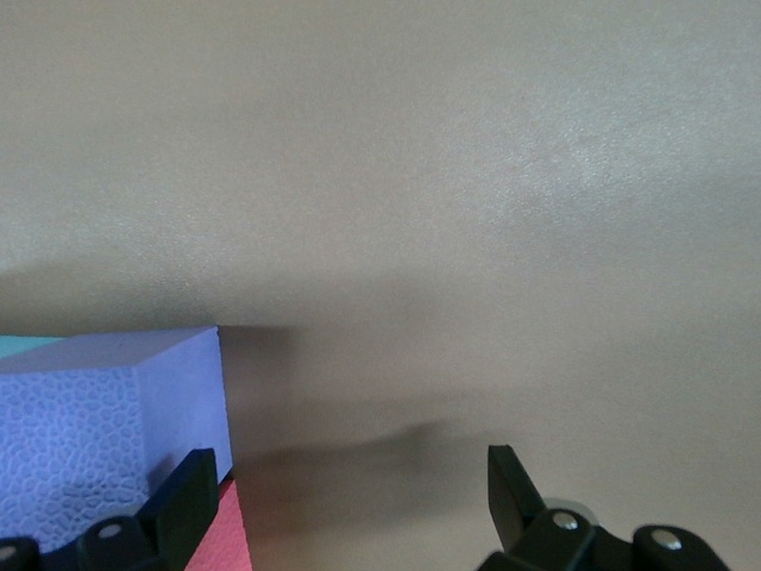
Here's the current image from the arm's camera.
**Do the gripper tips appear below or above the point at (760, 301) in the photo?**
The gripper tips appear below the point at (760, 301) in the photo.

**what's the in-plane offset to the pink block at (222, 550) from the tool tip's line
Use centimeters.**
For the TCP to aim directly at the pink block at (222, 550), the required in-plane correction is 5.2 cm left and 4.6 cm down.

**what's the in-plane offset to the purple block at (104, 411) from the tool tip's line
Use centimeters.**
For the TCP to aim directly at the purple block at (104, 411), the required in-plane correction is 6.9 cm left and 2.8 cm up.

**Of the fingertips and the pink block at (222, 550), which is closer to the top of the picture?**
The fingertips are closer to the top edge than the pink block at (222, 550).

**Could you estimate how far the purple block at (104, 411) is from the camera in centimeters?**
The z-distance from the camera to the purple block at (104, 411) is 13.0 cm.

